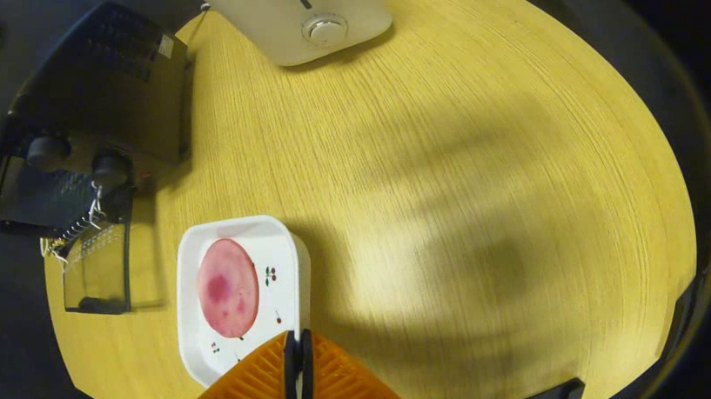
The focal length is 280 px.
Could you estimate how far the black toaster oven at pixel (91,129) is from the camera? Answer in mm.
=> 142 millimeters.
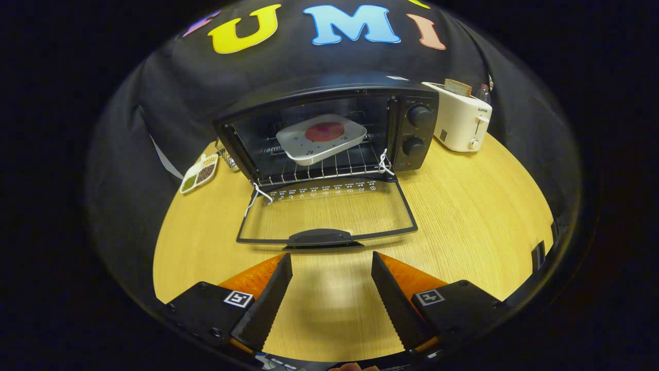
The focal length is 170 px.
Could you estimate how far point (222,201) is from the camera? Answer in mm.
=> 323 millimeters.
